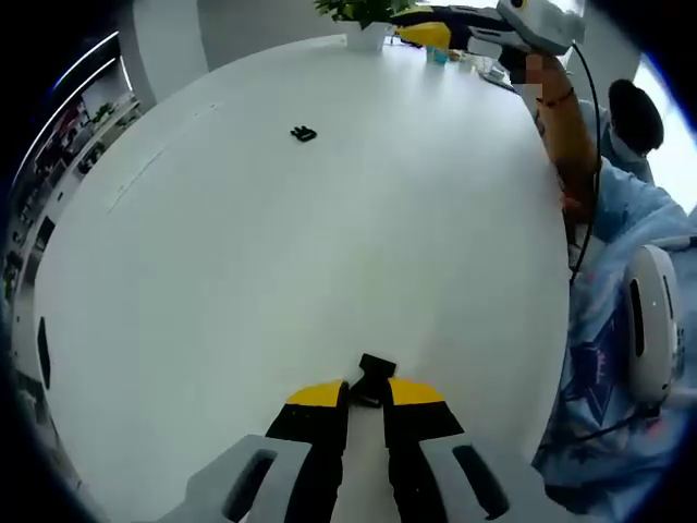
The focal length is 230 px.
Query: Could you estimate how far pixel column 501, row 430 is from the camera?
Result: Approx. 10.8 cm
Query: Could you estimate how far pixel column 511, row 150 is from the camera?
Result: Approx. 24.9 cm
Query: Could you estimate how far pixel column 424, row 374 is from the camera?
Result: Approx. 12.8 cm
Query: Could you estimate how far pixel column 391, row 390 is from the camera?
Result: Approx. 9.1 cm
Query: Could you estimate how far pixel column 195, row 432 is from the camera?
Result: Approx. 9.9 cm
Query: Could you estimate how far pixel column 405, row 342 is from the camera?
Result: Approx. 13.6 cm
